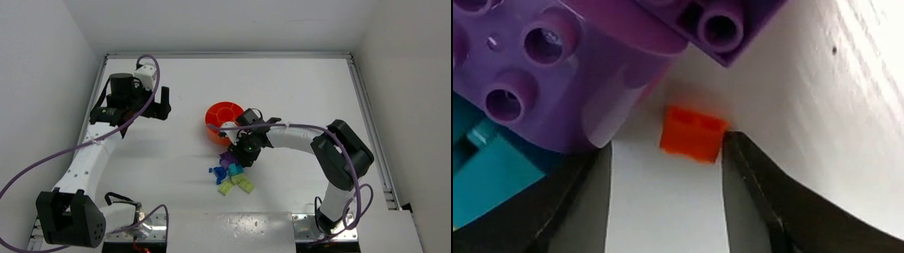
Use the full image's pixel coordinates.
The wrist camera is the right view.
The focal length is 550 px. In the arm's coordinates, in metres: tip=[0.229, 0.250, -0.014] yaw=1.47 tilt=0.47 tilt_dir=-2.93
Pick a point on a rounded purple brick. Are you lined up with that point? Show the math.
Rounded purple brick: at (519, 38)
Spot straight below the gripper: (664, 145)
Offset right in the image ≈ -0.022 m
Offset up in the image ≈ 0.043 m
Image right, in the arm's axes = (cos(yaw), sin(yaw)) = (cos(1.47), sin(1.47)) = (0.101, 0.995)
Image up, in the arm's axes = (-sin(yaw), cos(yaw)) = (-0.995, 0.101)
Move = offset right × image right + offset up × image up = -0.022 × (0.101, 0.995) + 0.043 × (-0.995, 0.101) = (-0.045, -0.018) m
Goal = tip + move = (0.229, 0.250) + (-0.045, -0.018) = (0.184, 0.232) m
Length of the move = √((-0.045)² + (-0.018)²) = 0.048 m
Lined up (within 0.02 m)? 0.048 ≥ 0.02, so no
